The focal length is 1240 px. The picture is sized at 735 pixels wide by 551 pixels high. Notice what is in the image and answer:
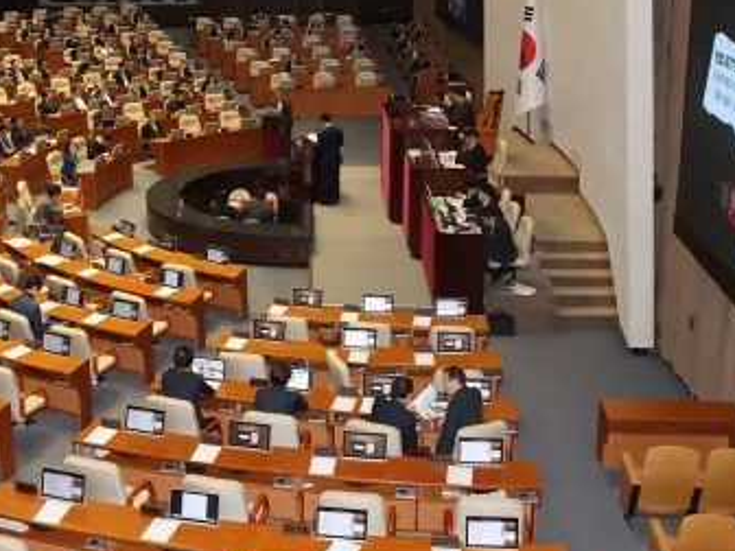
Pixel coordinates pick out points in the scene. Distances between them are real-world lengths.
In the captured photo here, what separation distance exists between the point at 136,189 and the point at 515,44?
7.18 meters

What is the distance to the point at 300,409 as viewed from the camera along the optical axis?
11103mm

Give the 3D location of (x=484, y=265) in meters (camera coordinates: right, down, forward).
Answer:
(1.38, -0.13, 15.14)

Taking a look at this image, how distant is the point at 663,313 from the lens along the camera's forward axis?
14311 mm

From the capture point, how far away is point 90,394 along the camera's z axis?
12355mm

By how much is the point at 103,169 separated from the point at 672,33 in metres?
10.4

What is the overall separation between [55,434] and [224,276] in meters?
3.98

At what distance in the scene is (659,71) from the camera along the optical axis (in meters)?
14.2

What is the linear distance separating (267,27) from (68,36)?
5.60 m

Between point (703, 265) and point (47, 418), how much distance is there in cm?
647

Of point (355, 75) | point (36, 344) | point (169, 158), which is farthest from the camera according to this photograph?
point (355, 75)

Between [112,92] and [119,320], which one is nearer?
[119,320]

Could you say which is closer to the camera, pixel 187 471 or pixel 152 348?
pixel 187 471

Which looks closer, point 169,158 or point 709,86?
point 709,86

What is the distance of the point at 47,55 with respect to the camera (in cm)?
3070

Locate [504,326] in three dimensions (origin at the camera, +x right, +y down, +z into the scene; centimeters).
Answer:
(161, 61, 1526)

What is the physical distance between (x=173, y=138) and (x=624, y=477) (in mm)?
13407

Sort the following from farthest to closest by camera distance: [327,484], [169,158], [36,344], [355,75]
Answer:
[355,75]
[169,158]
[36,344]
[327,484]

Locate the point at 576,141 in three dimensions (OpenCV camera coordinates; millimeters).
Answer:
(2880, -1883, 17692)

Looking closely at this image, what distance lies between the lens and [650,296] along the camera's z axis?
1441 centimetres

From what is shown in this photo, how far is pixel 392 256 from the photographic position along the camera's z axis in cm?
1769

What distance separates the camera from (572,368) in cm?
1431

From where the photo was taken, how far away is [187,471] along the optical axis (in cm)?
999
